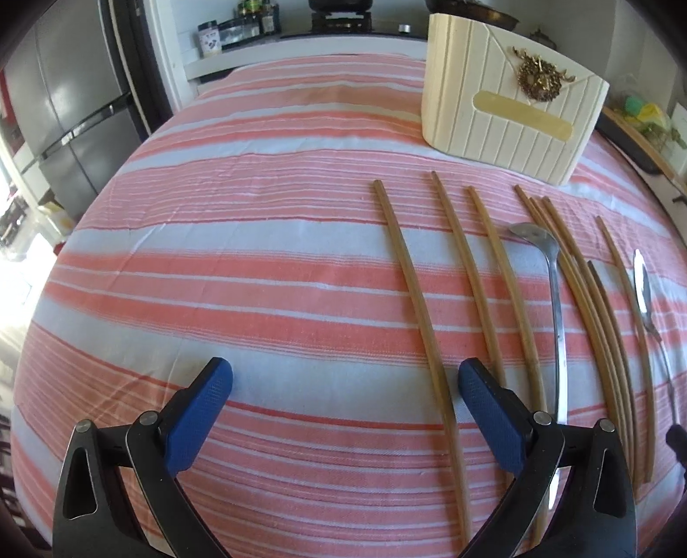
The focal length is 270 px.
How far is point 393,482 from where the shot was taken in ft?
0.270

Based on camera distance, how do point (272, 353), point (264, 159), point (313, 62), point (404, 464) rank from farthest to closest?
point (313, 62) → point (264, 159) → point (272, 353) → point (404, 464)

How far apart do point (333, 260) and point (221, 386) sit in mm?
83

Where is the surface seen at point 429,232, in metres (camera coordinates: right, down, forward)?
(0.051, -0.027, 0.152)

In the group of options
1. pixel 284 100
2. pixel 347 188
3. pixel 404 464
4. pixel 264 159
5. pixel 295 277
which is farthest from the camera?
pixel 284 100

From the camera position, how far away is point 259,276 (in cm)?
13.8

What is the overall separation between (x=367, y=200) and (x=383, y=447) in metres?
0.140

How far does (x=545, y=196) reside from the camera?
17.1 centimetres

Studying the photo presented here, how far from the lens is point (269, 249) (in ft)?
0.483

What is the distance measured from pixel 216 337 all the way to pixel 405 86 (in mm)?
393

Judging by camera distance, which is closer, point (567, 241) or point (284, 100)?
point (567, 241)

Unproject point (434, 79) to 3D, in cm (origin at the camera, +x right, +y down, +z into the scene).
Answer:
(7.4, -16.5, 16.9)

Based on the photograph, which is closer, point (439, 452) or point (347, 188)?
point (439, 452)

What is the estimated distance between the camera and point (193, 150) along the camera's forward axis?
22.3 cm

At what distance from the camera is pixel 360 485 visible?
82 mm

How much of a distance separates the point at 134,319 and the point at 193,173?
0.455ft

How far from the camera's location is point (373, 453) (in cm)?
9.0

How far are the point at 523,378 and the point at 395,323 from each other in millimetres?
71

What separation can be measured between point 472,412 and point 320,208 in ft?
0.455

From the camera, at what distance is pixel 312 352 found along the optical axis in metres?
0.115

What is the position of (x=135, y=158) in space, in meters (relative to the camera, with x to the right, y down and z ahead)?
(-0.262, -0.155, 0.241)

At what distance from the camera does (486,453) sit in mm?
85

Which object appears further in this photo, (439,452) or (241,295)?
(241,295)
